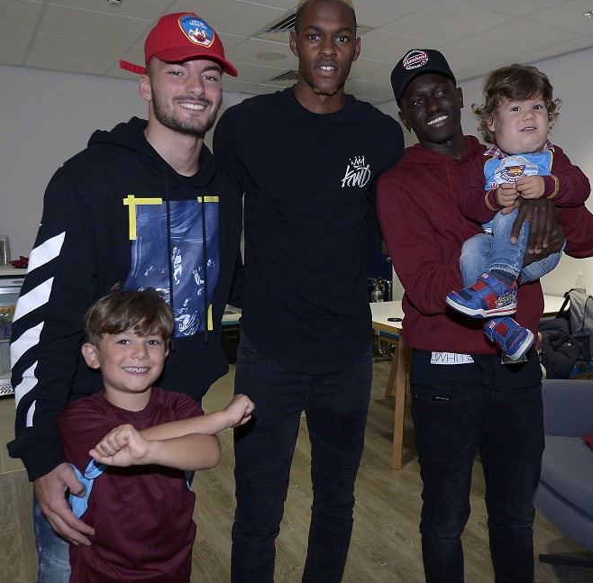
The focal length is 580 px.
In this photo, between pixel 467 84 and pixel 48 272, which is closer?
pixel 48 272

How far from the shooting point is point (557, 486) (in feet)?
6.97

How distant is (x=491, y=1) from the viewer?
3.74 m

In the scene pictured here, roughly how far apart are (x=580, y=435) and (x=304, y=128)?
6.08ft

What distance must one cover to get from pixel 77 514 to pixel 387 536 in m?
1.76

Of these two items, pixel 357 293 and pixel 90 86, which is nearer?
pixel 357 293

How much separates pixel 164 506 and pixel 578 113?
4851 millimetres

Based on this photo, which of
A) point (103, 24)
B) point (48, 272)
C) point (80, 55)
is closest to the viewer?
point (48, 272)

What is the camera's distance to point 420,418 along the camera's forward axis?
1.54m

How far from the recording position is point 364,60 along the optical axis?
5125 mm

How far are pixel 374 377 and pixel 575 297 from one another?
1924 mm

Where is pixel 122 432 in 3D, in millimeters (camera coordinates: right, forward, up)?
(-294, 985, -237)

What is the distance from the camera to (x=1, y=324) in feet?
16.4

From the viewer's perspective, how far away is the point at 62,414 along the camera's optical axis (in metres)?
1.24

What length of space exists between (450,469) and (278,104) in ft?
3.62

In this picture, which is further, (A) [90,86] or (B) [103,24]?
(A) [90,86]

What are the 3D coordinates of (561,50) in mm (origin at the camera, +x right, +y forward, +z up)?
(2205, 4740, 2007)

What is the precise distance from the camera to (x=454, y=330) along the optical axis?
1.49 meters

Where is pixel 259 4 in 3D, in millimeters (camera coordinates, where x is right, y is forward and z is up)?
(-248, 3817, 1912)

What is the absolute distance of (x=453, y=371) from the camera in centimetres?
149

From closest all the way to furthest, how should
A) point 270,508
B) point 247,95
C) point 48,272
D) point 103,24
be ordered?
1. point 48,272
2. point 270,508
3. point 103,24
4. point 247,95

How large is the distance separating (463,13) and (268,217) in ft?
10.4

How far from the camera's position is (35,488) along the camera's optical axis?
123 cm
